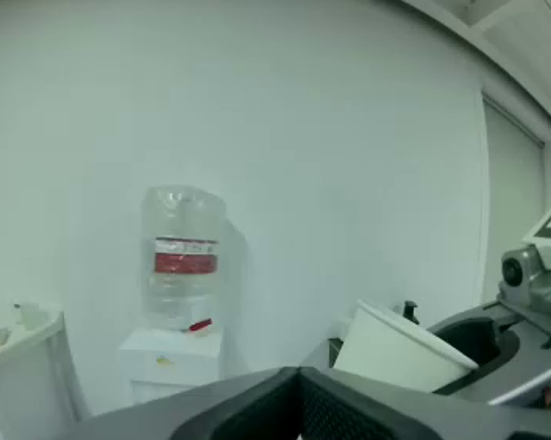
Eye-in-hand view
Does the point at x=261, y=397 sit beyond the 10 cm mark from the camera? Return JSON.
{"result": false}

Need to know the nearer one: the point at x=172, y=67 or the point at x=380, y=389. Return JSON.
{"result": "point at x=380, y=389"}

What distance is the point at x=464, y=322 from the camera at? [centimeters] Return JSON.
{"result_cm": 11.4}

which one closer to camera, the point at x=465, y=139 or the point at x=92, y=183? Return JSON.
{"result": "point at x=92, y=183"}

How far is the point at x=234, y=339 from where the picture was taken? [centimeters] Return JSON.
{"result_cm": 83.7}

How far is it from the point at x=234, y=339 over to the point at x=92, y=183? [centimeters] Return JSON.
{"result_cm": 81.6}

